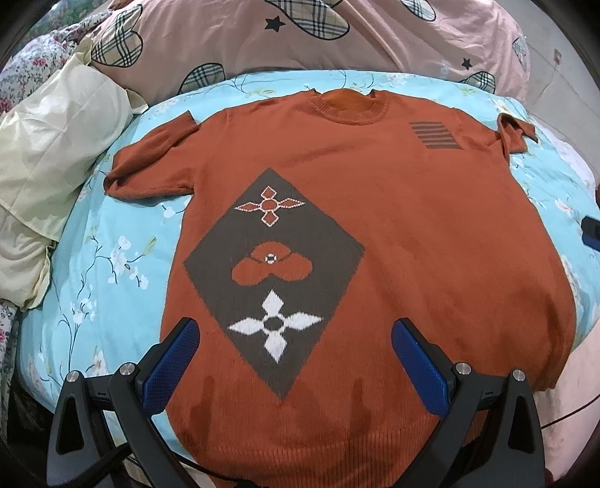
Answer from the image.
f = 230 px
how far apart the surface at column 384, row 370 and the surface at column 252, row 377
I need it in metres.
Somewhere around 0.098 m.
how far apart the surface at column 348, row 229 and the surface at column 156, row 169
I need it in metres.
Somewhere around 0.312 m.
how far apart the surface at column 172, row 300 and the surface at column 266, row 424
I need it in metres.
Somewhere around 0.133 m.
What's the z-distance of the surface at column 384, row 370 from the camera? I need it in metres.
Roughly 0.148 m from the viewpoint.
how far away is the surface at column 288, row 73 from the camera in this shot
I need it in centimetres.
The surface at column 288, row 73 sits about 42.3 cm away.
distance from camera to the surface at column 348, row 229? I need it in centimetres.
22.3 cm from the camera.
